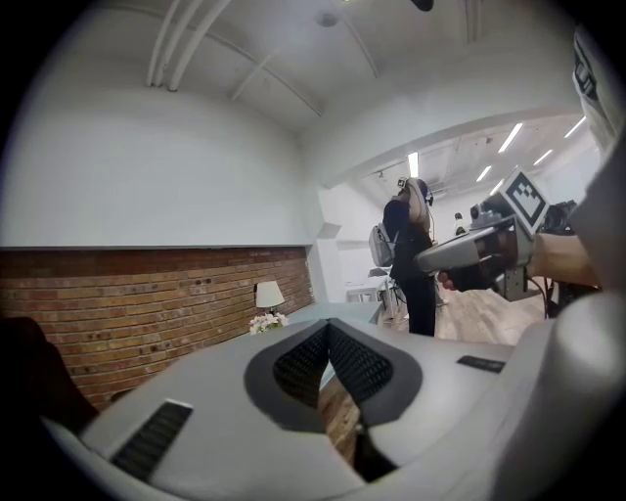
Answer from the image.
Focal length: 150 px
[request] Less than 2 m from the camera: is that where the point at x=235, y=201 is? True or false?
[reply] true
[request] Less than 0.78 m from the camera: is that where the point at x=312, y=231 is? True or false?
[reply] false
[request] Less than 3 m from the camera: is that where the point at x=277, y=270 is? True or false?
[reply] true
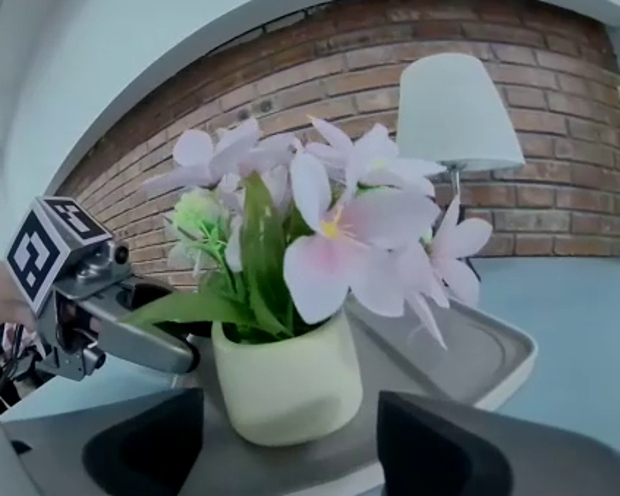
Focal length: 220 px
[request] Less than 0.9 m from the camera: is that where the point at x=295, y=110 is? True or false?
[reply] true
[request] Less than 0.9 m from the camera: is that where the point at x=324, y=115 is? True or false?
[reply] true
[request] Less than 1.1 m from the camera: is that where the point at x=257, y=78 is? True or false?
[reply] true
